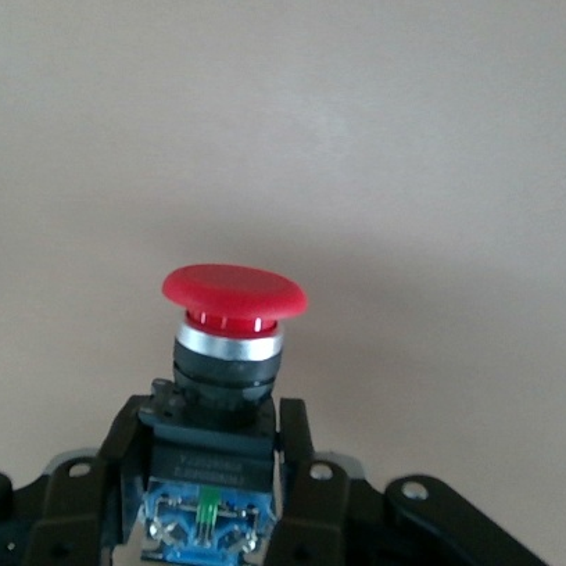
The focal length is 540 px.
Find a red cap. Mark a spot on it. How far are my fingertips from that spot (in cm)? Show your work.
Where the fingertips would meet: at (219, 430), depth: about 16.4 cm
Red cap: at (230, 301), depth: about 14.3 cm
Forward = object depth - fingertip depth = 14.3 - 16.4 = -2.1 cm
Right of the fingertips: about 0.5 cm
Down from the fingertips: about -4.2 cm
Straight-line distance = sqrt(forward^2 + right^2 + down^2) = sqrt((-2.1)^2 + 0.5^2 + (-4.2)^2) = 4.7 cm
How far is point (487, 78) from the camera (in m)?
0.36
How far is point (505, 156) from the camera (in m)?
0.36
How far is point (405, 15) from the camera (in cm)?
36.0
